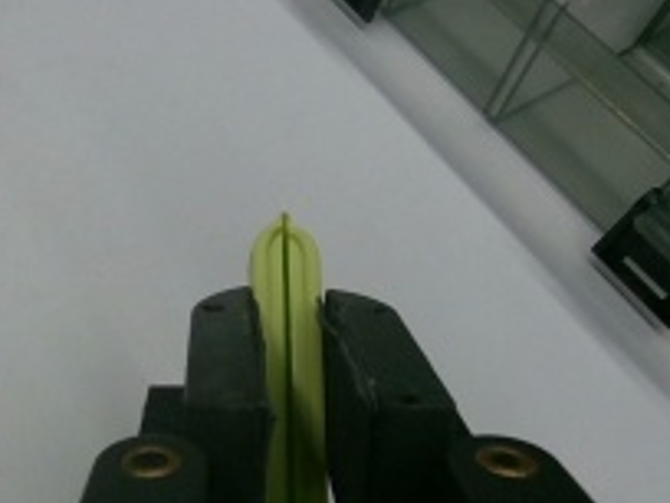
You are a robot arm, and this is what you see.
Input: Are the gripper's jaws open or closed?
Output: The gripper's jaws are closed, with their tips pressed together.
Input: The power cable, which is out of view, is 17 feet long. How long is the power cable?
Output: The power cable is 17 feet long.
Input: Estimate the true distance between the spot at (389, 494) and the spot at (622, 218). Measure in metres. Format: JSON
Output: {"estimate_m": 0.126}
Input: Need depth of the spot at (622, 218) from the camera. Measure in metres. Format: JSON
Output: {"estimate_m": 0.179}
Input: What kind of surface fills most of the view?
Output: A plain, pale white or grey surface fills most of the view.
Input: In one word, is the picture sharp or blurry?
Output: Blurry
Input: In terms of depth, which comes first from the camera: the spot at (44, 80) or the thin yellow-green strip at (284, 310)? Format: JSON
Output: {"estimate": "thin yellow-green strip at (284, 310)"}
Input: Measure how far the thin yellow-green strip at (284, 310) and the spot at (290, 481) are from each other. Measure in metres. Format: JSON
Output: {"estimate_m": 0.021}
